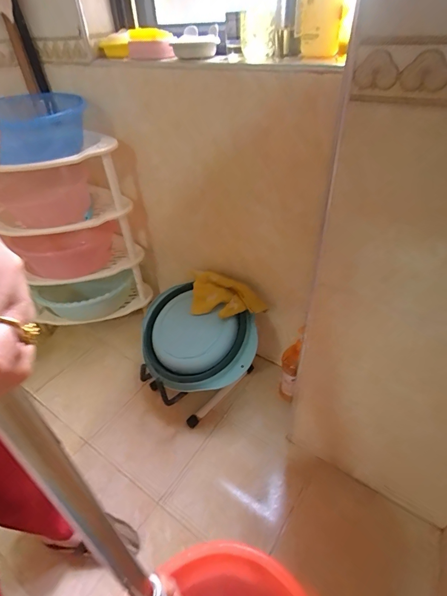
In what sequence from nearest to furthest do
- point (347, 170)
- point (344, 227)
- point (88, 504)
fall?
point (88, 504), point (347, 170), point (344, 227)

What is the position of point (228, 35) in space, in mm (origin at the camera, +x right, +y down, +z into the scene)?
(12, -577, 743)

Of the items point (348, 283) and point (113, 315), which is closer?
point (348, 283)

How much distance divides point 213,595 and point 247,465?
1.251 feet

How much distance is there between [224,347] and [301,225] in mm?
400

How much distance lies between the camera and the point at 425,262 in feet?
1.65

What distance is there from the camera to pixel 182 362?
1.00m

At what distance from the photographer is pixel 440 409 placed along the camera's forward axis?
0.62 metres

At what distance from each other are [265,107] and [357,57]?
0.38 meters

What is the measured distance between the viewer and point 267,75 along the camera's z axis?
69.6 centimetres

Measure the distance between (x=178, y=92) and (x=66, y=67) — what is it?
0.43m

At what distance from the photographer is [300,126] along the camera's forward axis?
2.317 ft

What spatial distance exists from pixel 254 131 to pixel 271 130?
0.170ft

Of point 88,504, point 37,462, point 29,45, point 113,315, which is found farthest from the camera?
point 113,315

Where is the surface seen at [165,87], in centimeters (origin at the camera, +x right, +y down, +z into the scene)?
(-14.8, -54.0, 86.7)

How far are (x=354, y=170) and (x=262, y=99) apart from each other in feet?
1.23

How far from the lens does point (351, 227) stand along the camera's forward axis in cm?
54.7

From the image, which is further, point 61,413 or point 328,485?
point 61,413

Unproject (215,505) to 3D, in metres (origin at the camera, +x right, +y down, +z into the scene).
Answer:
(-0.022, 0.550, 0.894)

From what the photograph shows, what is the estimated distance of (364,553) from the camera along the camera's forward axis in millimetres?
788

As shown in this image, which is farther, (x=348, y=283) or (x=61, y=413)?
(x=61, y=413)

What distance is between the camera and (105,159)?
100.1 cm

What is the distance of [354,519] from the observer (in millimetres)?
841
